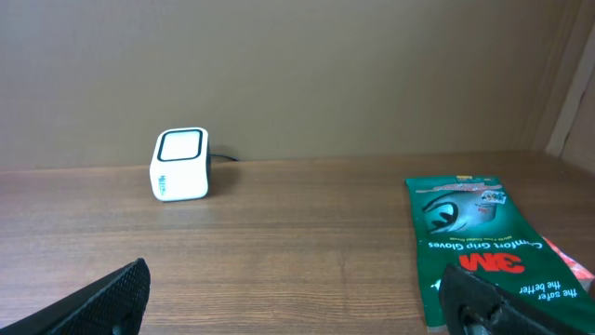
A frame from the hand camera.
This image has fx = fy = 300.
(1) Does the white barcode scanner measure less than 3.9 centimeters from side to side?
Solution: No.
